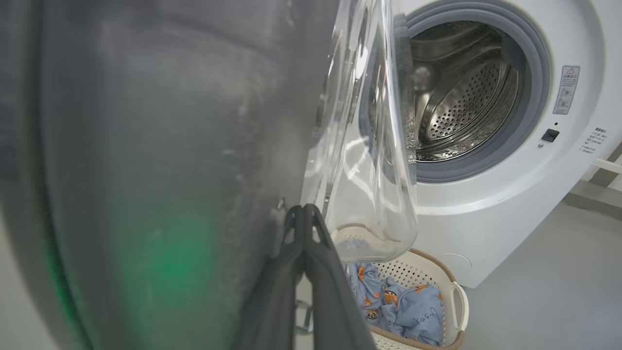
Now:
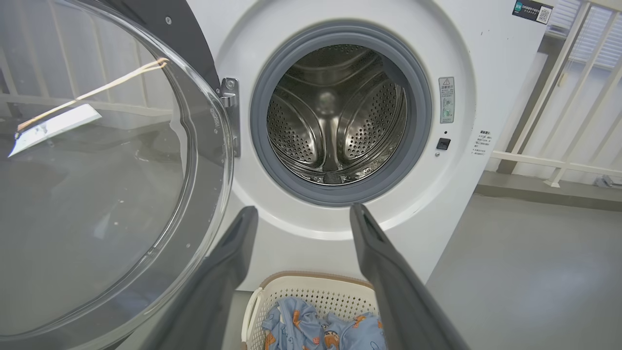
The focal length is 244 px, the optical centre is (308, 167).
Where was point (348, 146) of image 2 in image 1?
[432, 125]
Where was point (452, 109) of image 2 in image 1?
[569, 100]
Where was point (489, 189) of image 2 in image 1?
[578, 199]
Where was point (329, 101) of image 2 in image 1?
[423, 77]
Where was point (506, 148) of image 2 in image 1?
[609, 157]
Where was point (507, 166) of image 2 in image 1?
[604, 177]
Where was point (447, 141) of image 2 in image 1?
[555, 133]
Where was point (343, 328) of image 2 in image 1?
[403, 291]
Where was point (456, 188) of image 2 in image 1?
[552, 184]
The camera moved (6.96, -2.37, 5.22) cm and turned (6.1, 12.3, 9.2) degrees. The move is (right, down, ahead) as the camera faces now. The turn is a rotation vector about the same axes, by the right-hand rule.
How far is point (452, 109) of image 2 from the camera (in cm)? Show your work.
In image 1: (569, 100)
Lens distortion: too large to triangulate
Estimated depth ≈ 41.2 cm
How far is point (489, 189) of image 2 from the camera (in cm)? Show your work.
In image 1: (578, 199)
Lens distortion: too large to triangulate
Estimated depth ≈ 128.5 cm
